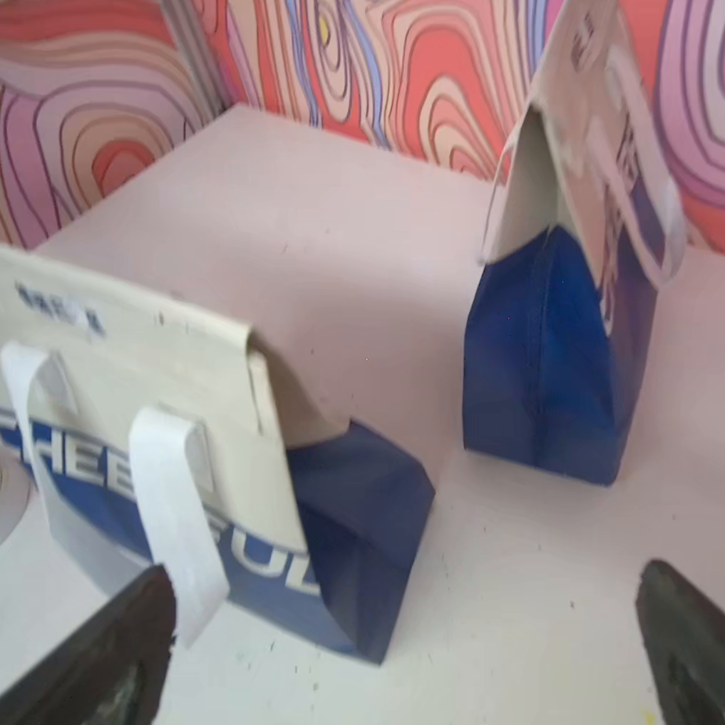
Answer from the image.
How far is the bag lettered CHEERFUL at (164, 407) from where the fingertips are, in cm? 12.3
